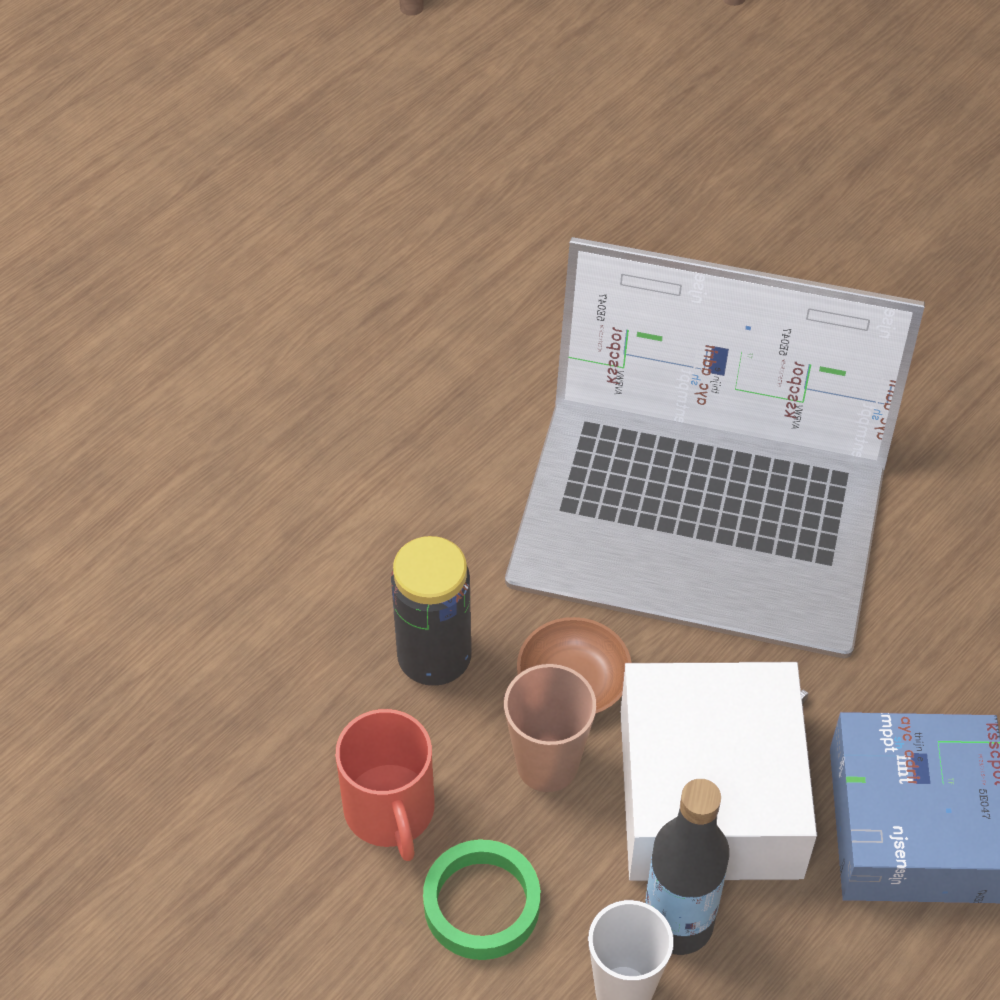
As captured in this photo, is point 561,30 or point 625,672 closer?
point 625,672

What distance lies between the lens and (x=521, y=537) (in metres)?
1.892

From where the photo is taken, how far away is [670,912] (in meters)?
1.601

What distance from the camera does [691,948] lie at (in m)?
1.655

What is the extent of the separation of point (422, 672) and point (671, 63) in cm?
86.6

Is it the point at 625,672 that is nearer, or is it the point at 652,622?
the point at 625,672

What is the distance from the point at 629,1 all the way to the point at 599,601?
0.846 meters

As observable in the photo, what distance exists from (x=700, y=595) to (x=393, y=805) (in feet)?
1.247

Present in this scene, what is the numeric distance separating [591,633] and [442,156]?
2.108ft

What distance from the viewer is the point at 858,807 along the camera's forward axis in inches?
65.64

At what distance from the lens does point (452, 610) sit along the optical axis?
1.713 metres

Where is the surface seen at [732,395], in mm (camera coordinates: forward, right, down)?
(1923, 224, -101)

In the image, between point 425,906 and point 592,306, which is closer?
point 425,906

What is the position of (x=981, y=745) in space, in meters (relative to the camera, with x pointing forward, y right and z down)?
(1.701, 0.411, 0.210)

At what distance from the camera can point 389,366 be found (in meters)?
2.028

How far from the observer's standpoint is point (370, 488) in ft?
6.365

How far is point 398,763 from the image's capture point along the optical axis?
5.765 feet
